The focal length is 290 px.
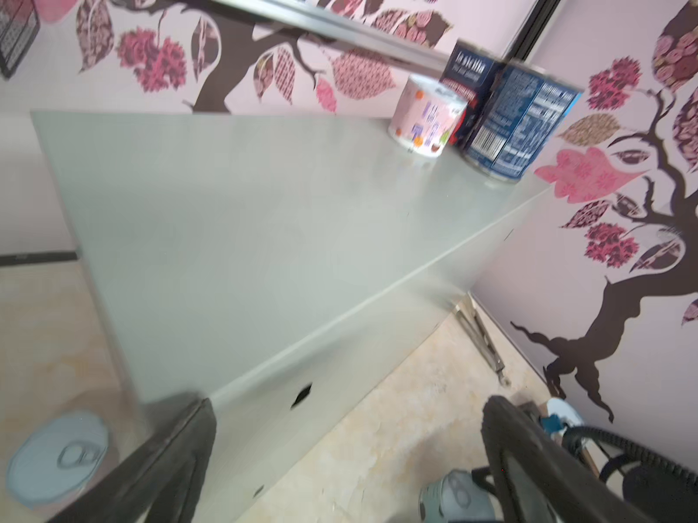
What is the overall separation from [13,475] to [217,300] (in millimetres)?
334

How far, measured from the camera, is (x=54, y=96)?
1.269ft

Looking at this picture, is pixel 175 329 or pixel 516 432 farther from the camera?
pixel 175 329

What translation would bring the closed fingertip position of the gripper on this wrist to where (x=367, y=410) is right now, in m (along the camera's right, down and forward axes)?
(0.032, 0.178, 0.392)

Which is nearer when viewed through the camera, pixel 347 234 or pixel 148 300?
pixel 148 300

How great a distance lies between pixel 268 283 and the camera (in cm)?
14.4

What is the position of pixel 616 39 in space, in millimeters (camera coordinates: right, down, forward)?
(509, -395, 548)

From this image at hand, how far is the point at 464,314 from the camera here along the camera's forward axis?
69.8 cm

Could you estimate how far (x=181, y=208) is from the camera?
0.159 meters

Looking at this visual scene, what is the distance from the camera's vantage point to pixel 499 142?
1.150 ft

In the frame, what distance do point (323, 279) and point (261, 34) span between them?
0.467 m

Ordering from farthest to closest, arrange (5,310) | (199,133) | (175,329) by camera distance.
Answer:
1. (5,310)
2. (199,133)
3. (175,329)

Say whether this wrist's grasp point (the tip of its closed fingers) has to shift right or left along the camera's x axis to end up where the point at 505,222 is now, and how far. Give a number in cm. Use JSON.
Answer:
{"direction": "right", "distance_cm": 17.1}

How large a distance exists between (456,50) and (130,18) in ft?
1.402

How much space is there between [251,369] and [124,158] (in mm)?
149

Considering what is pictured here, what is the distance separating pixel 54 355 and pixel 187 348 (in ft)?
1.467

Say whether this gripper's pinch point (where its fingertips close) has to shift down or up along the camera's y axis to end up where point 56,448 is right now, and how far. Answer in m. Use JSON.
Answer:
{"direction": "down", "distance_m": 0.125}

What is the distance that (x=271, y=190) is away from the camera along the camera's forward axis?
0.199m

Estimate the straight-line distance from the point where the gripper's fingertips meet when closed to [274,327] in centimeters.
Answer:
4.9

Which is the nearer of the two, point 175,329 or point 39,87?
point 175,329

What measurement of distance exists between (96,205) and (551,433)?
415mm

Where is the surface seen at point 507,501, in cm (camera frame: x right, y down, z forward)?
(4.4, 6.3, 8.5)

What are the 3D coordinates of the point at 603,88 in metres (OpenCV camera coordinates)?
(0.503, -0.321, 0.573)

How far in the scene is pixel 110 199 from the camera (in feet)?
0.483

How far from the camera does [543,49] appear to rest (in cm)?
65.0

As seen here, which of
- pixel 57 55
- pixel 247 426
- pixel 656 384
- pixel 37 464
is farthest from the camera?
pixel 656 384

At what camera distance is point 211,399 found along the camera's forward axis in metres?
0.103
